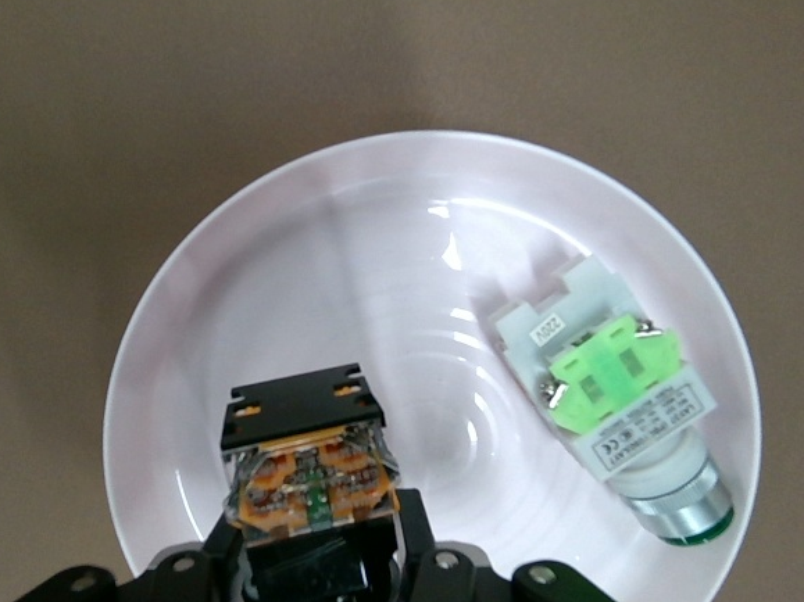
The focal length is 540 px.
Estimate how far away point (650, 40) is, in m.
0.149
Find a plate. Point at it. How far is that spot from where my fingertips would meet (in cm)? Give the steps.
Where the fingertips would meet: at (327, 515), depth ≈ 16.4 cm
Plate: at (374, 251), depth ≈ 15.7 cm
Ahead = object depth - fingertip depth = 15.7 - 16.4 = -0.7 cm
Right of the fingertips ≈ 1.4 cm
Down from the fingertips ≈ -8.0 cm
Total distance = √(ahead² + right² + down²) = √((-0.7)² + 1.4² + (-8.0)²) = 8.2 cm
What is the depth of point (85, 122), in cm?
15.4
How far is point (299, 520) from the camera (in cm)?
11.5
